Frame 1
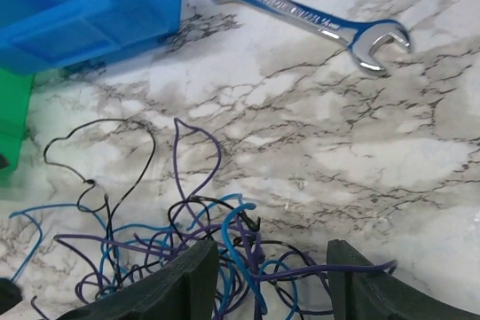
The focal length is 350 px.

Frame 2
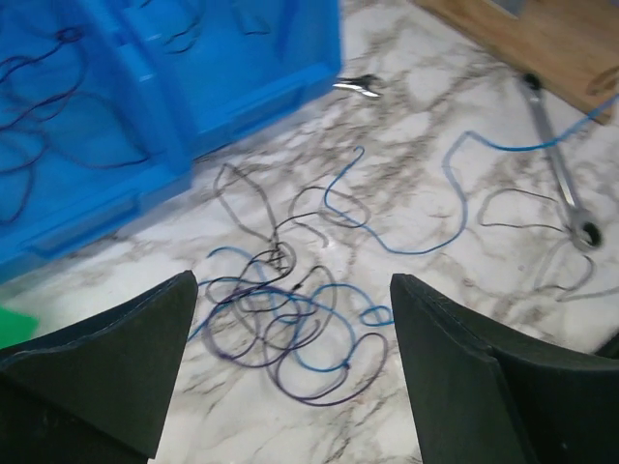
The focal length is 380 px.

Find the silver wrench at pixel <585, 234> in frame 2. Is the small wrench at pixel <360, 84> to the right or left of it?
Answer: Left
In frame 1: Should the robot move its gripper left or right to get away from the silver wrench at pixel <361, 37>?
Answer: Left
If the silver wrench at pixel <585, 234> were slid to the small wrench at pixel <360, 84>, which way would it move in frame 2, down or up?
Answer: Up
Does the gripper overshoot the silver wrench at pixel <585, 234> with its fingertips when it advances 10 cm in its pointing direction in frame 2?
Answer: No
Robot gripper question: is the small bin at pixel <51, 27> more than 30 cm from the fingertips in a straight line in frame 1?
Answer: No
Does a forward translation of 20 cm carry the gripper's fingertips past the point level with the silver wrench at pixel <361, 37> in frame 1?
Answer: Yes
